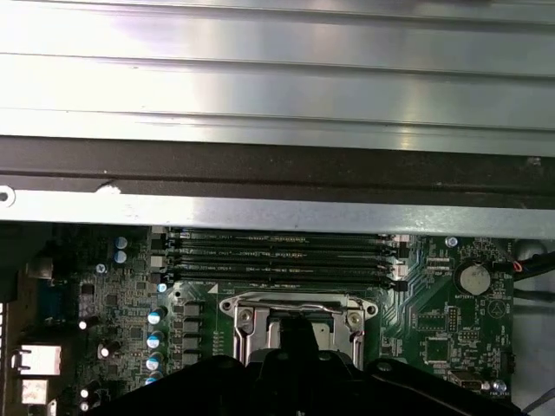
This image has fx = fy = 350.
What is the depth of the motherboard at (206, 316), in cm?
22.4
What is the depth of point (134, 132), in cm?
24.8
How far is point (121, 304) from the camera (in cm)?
22.1
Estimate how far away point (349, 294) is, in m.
0.221
